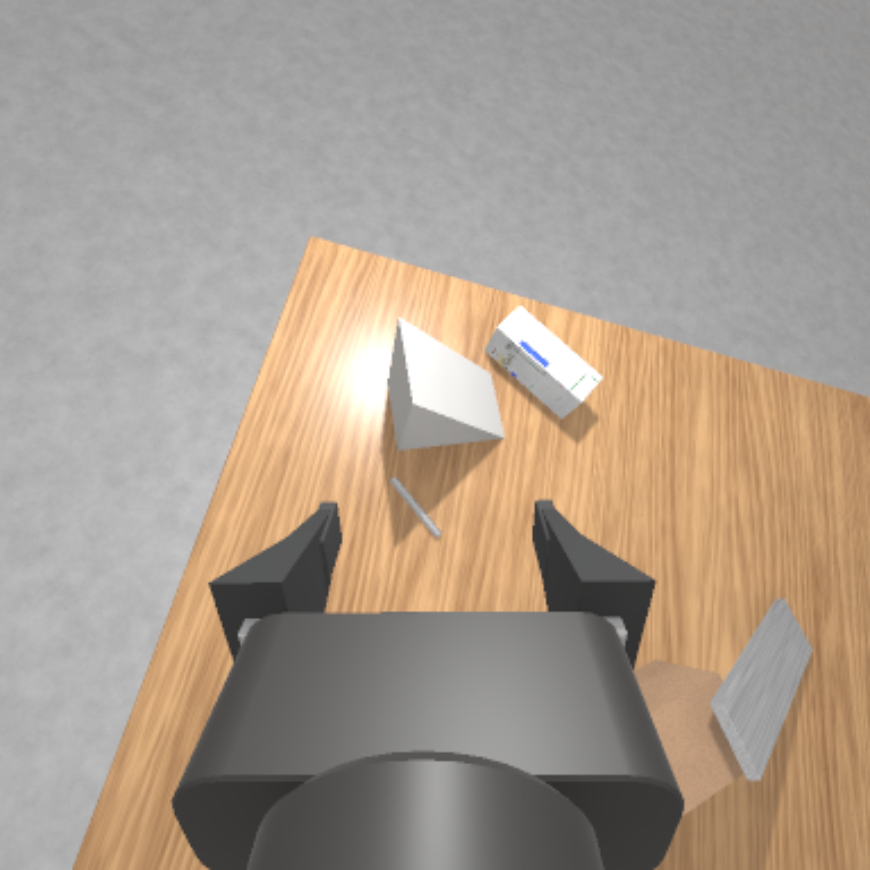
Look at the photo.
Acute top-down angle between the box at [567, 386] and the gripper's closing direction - 42°
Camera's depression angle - 69°
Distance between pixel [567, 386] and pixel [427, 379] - 18cm
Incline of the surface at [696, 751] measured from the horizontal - 0°
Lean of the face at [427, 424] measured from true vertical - 0°
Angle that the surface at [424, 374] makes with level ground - 48°
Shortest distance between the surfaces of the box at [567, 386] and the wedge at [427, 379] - 2cm
